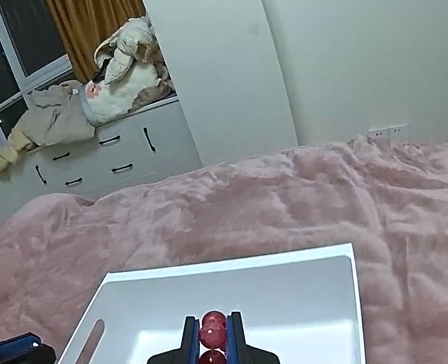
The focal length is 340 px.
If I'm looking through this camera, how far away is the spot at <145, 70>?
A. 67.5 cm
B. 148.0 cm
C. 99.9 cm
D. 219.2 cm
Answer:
B.
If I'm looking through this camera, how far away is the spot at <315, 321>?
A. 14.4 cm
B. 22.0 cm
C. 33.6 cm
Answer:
C.
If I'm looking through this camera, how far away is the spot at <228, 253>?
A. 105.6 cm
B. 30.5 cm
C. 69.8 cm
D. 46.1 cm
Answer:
D.
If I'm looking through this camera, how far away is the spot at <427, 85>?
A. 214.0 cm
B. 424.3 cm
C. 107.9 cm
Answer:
C.
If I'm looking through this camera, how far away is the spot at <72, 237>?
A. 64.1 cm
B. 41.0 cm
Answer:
A.
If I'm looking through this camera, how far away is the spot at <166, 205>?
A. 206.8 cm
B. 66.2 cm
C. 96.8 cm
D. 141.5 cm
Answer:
B.
